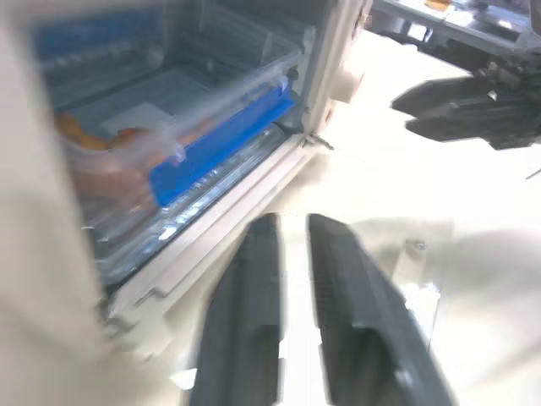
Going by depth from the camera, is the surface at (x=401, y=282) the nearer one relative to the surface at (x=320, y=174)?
yes
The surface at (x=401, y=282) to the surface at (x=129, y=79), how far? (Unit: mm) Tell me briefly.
It's about 313 millimetres.
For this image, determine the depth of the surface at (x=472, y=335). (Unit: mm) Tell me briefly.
242 millimetres.
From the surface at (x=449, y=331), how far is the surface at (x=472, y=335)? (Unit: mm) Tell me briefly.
Close to 18 millimetres.
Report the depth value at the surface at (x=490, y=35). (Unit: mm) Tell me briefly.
Looks like 914 millimetres.
